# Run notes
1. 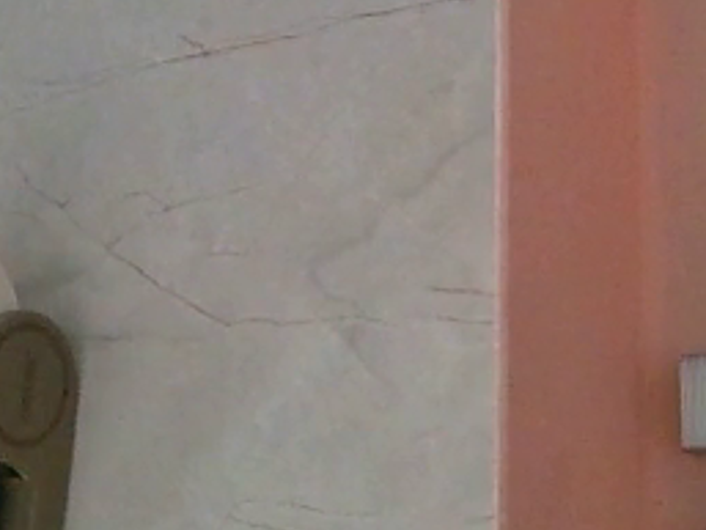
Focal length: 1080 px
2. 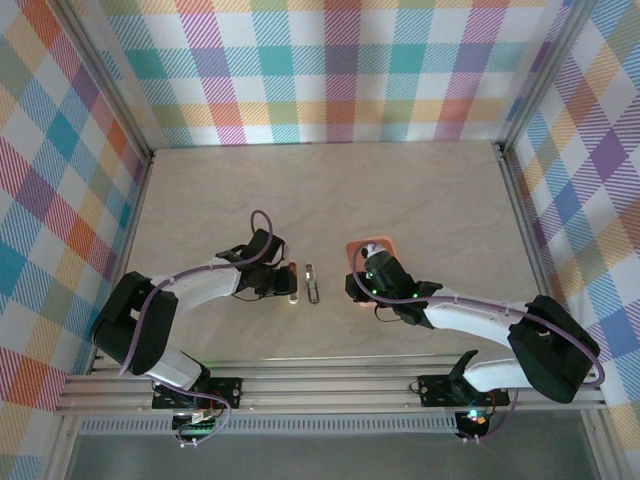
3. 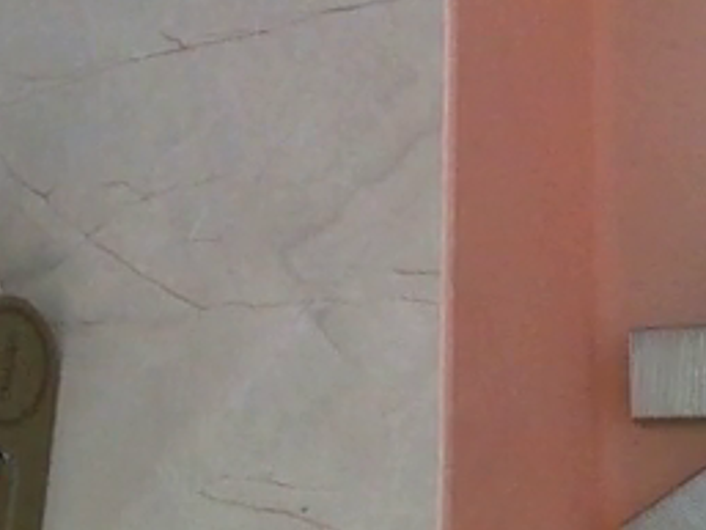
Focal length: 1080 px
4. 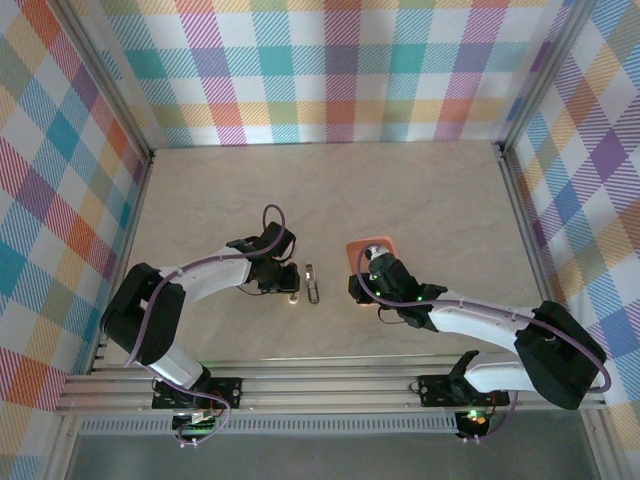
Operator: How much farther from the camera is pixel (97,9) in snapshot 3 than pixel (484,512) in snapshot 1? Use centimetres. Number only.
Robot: 5.8
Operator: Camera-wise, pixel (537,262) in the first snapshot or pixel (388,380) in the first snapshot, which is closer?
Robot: pixel (537,262) in the first snapshot
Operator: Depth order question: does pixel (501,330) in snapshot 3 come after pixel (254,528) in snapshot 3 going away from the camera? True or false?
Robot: false
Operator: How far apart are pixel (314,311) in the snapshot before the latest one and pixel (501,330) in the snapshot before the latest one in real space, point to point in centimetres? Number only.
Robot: 5.5
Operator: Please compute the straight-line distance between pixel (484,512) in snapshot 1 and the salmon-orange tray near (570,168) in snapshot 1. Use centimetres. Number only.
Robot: 5.3
